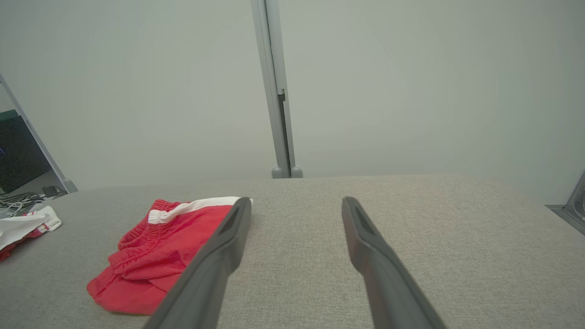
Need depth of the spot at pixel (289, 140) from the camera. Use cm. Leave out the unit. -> 76.4
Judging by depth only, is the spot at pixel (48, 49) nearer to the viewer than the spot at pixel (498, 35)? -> no
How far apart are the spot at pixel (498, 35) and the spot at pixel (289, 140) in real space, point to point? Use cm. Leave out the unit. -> 61.7
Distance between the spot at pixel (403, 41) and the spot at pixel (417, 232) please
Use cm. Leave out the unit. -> 52.5
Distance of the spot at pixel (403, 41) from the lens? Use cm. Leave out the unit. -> 57.1
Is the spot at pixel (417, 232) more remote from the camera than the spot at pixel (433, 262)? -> yes
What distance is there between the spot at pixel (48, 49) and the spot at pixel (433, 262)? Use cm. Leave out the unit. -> 118.7
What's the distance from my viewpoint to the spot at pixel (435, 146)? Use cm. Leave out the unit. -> 69.8
